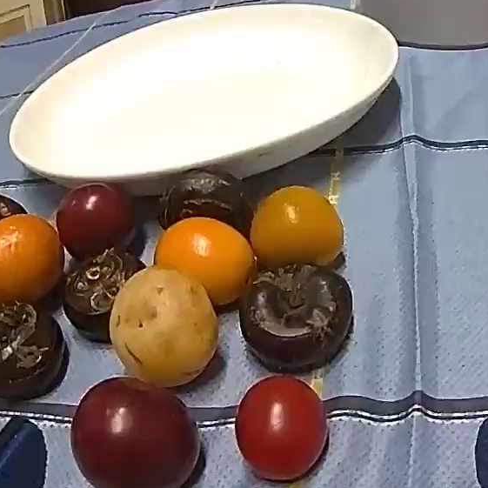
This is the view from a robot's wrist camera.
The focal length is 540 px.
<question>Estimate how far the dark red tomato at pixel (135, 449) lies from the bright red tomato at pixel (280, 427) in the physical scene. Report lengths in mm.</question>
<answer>43 mm</answer>
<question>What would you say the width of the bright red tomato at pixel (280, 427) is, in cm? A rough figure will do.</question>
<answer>3 cm</answer>
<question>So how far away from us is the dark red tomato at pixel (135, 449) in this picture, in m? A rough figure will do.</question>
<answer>0.15 m</answer>
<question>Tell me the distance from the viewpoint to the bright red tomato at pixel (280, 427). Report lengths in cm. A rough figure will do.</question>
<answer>15 cm</answer>
